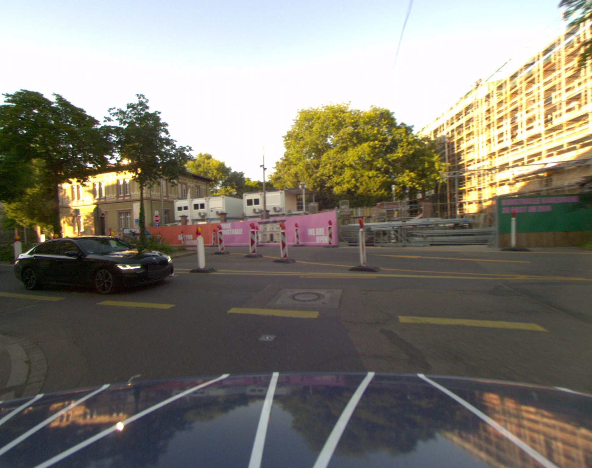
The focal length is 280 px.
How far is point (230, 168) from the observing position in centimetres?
6765

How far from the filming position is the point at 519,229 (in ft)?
39.2

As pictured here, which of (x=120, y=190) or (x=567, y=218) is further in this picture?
(x=120, y=190)

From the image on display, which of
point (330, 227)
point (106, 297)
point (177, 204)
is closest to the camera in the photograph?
point (106, 297)

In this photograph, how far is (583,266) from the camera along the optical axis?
8112mm

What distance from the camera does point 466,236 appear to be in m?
15.0

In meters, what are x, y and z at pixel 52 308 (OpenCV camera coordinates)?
(-5.55, 1.70, 6.04)

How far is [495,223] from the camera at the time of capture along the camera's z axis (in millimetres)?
12039

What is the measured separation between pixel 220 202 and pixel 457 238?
26.4m

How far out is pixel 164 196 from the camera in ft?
125

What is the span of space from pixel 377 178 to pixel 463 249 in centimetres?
3118

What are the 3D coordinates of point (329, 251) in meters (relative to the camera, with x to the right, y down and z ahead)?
(1.58, 0.86, 13.89)

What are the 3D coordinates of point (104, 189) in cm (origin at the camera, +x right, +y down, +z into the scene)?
(-2619, -611, 3656)

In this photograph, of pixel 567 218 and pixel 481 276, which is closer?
pixel 481 276

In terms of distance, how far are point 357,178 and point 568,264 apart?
33.3m

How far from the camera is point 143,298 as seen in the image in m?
6.66

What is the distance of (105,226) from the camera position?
37.9 m

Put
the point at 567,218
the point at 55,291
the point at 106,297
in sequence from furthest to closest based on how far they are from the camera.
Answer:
the point at 567,218 > the point at 55,291 > the point at 106,297

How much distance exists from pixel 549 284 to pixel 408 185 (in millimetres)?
37710

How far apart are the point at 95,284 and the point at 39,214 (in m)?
44.9

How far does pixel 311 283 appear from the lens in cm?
735

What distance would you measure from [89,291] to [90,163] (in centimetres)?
1388

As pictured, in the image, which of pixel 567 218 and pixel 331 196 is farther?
pixel 331 196
